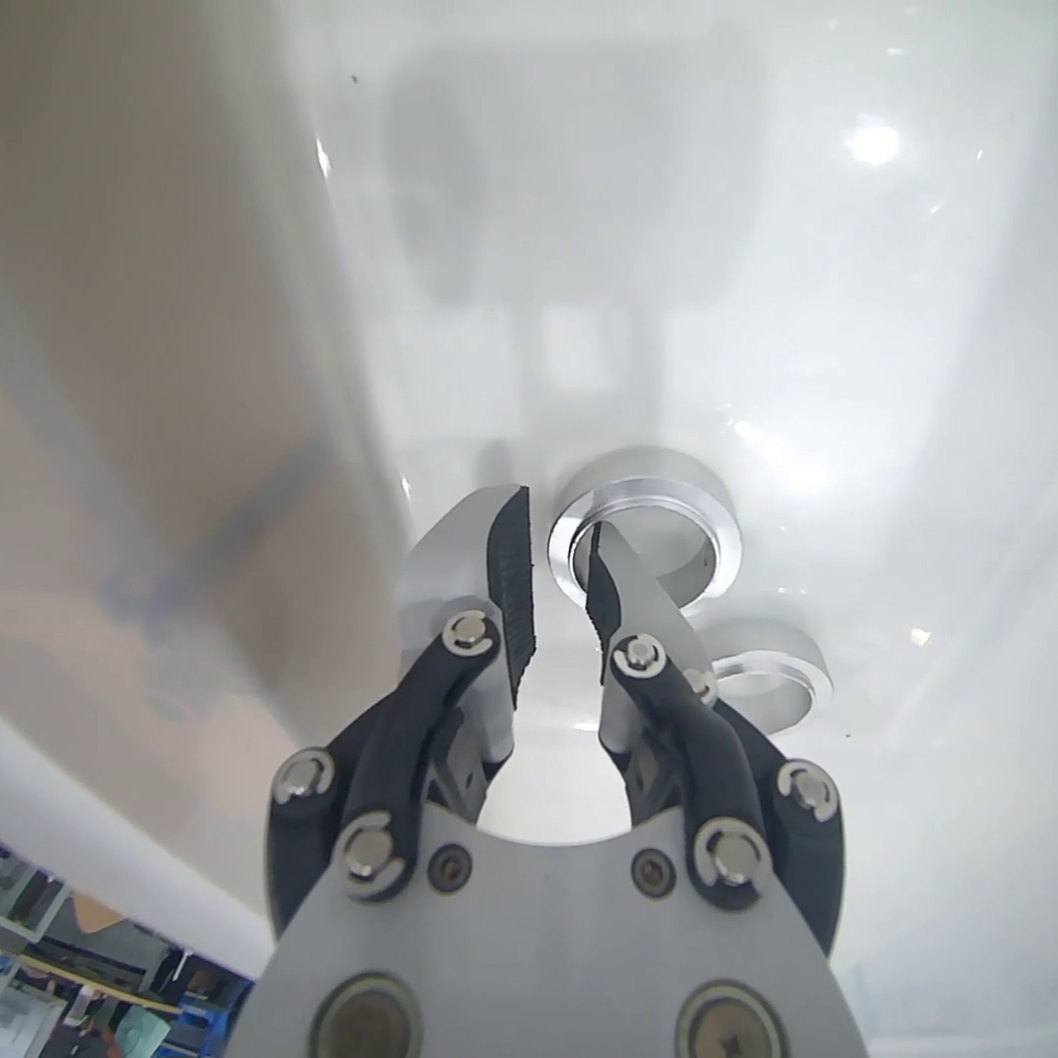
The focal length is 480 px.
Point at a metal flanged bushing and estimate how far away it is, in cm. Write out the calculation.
Pixel: (634, 479)
Endpoints: (553, 525), (739, 529)
Size in pixels = sqrt((739 - 553)^2 + (529 - 525)^2) = 186 px
Real size: about 4.7 cm
Distance = focal length * real size / size in pixels = 480 * 4.7 / 186 = 12.1 cm
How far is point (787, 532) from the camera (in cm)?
12.9
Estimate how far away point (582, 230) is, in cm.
9.3
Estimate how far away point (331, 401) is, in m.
0.115
